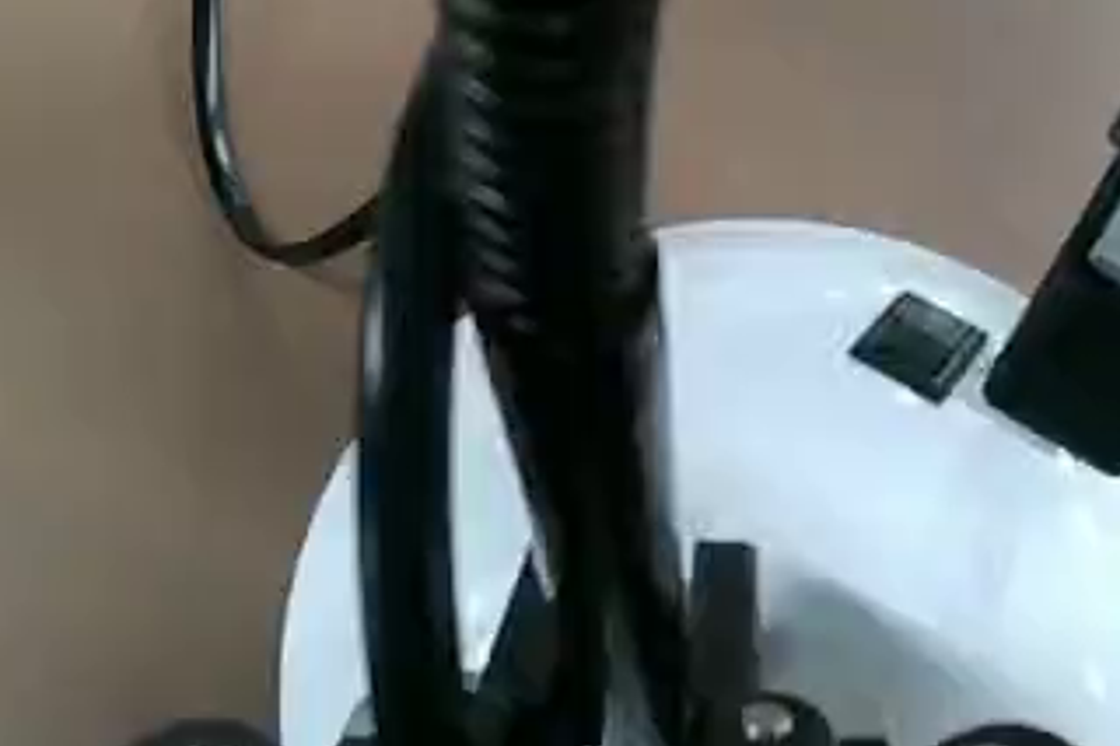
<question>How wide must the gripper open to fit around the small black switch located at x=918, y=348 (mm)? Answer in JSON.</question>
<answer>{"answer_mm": 17}</answer>
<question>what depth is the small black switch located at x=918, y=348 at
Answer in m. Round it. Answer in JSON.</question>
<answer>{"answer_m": 0.23}</answer>
